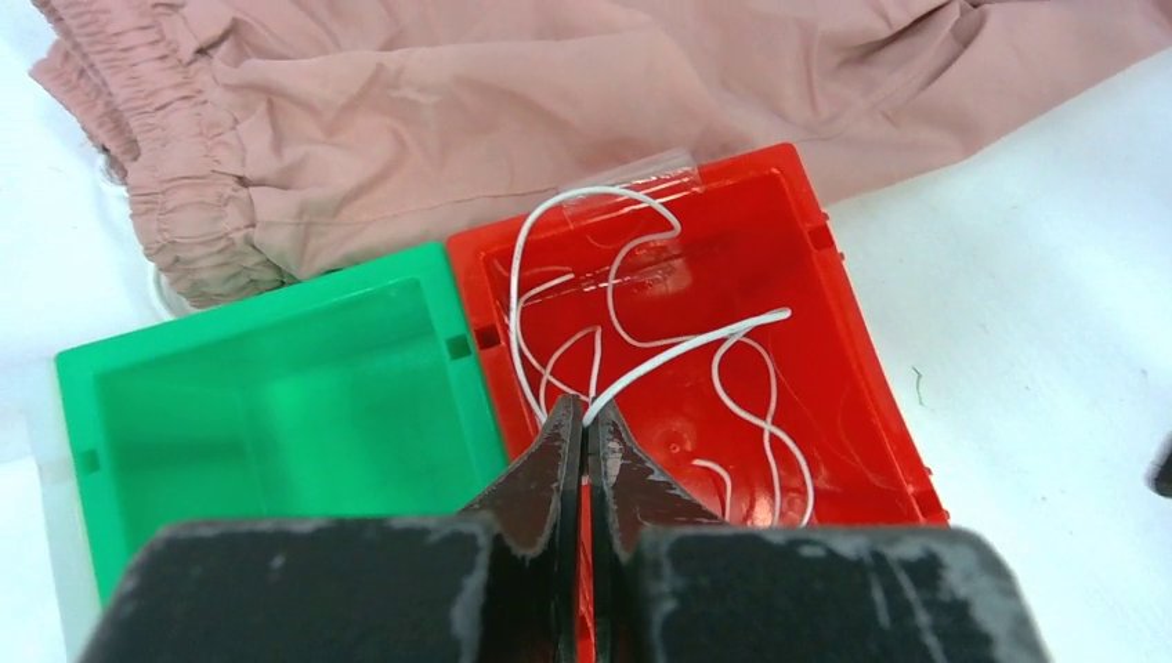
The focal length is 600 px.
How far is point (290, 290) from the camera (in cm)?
18.4
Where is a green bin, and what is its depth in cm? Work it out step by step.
Location: (264, 301)
Endpoints: (78, 484), (478, 366)
Size in pixels = sqrt((478 - 78)^2 + (484 - 366)^2) = 417 px
Real size: about 12.0 cm
Depth = focal length * real size / size in pixels = 600 * 12.0 / 417 = 17.3 cm
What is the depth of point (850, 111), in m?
0.267
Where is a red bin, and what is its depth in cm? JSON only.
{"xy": [840, 286], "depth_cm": 19.0}
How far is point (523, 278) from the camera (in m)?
0.217
